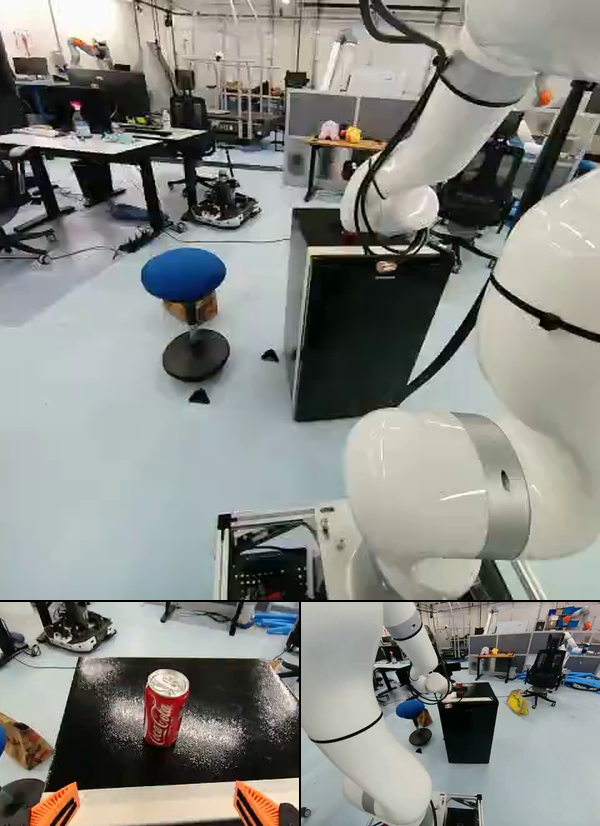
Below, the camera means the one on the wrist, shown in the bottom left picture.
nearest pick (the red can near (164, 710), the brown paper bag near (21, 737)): The red can
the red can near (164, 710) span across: 0.054 metres
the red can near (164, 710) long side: 0.115 metres
